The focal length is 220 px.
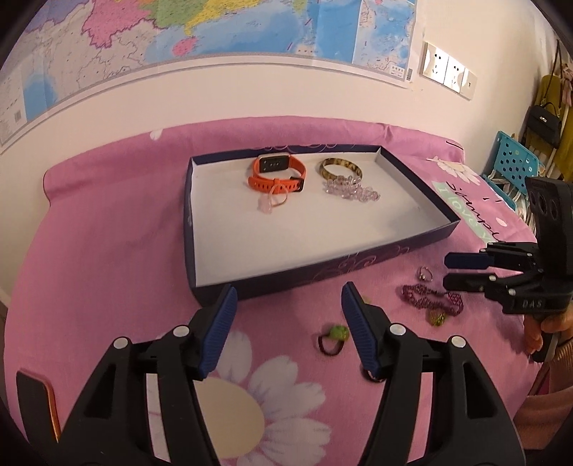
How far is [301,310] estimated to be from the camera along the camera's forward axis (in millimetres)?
159

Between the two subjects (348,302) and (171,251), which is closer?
(348,302)

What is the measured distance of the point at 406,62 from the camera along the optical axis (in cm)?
30.1

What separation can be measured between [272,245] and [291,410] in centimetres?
13.9

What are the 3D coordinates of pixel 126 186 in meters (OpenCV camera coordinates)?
(-0.232, -0.064, 0.247)

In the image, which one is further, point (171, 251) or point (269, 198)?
point (269, 198)

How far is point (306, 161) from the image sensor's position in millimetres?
301

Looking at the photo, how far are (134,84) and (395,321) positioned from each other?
44.6 centimetres

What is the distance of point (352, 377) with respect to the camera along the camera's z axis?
0.405ft

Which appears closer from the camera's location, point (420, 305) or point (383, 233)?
point (420, 305)

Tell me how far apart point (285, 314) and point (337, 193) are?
6.41 inches

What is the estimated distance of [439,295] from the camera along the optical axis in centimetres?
17.3

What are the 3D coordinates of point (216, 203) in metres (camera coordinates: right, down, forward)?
(-0.079, -0.031, 0.231)

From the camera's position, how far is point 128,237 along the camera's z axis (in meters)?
0.18

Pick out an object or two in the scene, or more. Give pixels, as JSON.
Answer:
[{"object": "large map", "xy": [214, 28]}]

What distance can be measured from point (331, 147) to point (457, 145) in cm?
49.4

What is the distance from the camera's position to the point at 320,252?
0.20 metres

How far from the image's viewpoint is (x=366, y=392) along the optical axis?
0.377 ft
